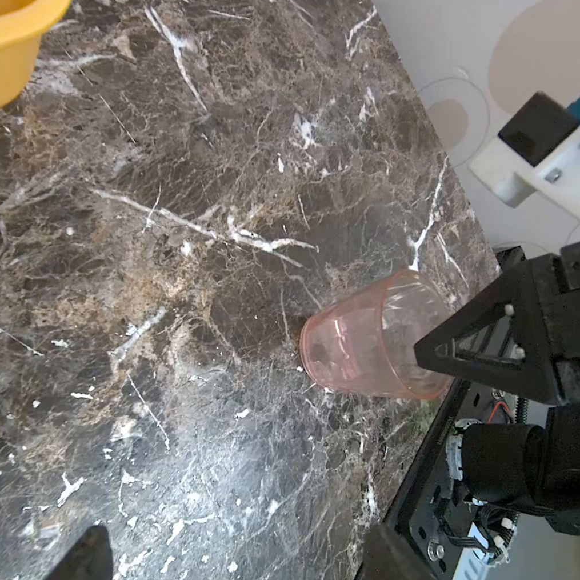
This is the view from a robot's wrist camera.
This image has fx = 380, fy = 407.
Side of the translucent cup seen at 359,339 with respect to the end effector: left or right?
right
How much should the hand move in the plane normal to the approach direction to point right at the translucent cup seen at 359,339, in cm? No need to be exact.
right by 8 cm / down by 2 cm
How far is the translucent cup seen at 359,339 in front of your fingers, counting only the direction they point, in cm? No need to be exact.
about 14 cm
